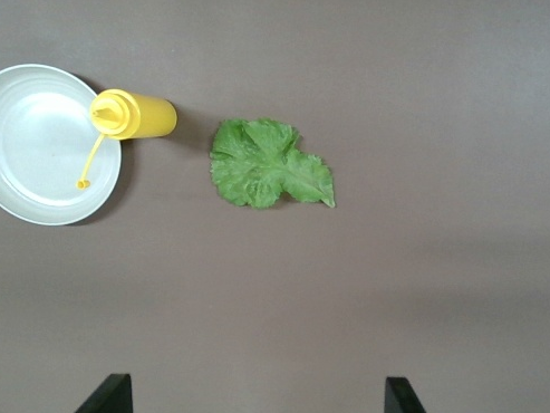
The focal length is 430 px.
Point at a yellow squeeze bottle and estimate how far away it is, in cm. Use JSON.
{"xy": [123, 115], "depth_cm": 40.1}
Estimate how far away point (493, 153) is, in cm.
54.2
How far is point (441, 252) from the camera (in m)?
0.573
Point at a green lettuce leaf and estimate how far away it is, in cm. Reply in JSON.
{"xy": [259, 163], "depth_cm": 54.5}
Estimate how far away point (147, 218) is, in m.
0.578
